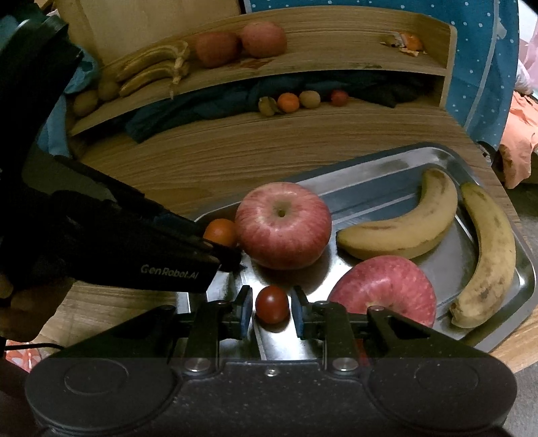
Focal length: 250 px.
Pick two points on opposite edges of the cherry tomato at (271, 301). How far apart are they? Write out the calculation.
Real span: about 2.7 cm
Endpoints: (270, 285), (274, 325)
Apparent span = sqrt((274 - 270)^2 + (325 - 285)^2) = 40 px
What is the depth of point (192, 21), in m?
0.298
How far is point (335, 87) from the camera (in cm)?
30.5
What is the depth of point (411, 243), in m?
0.157
